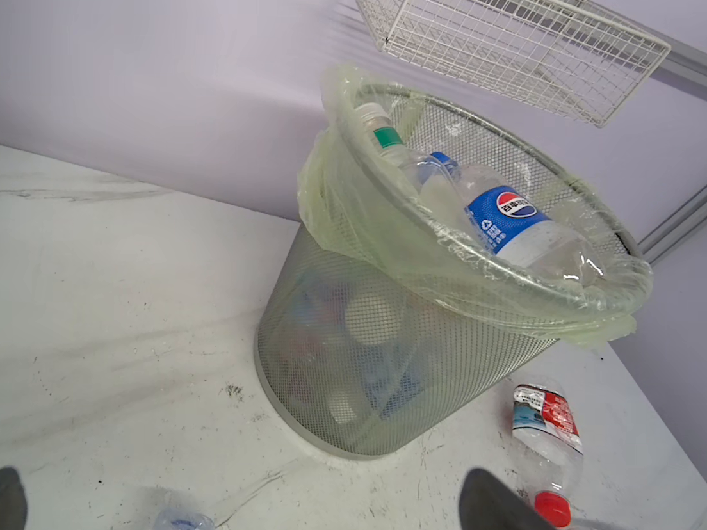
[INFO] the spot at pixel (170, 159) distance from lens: 62 cm
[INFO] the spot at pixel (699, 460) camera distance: 84 cm
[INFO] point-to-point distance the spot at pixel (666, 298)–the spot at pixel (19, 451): 102 cm
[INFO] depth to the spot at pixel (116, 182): 57 cm
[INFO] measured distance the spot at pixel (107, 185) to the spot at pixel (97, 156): 6 cm
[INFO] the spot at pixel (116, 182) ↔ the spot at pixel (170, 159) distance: 9 cm
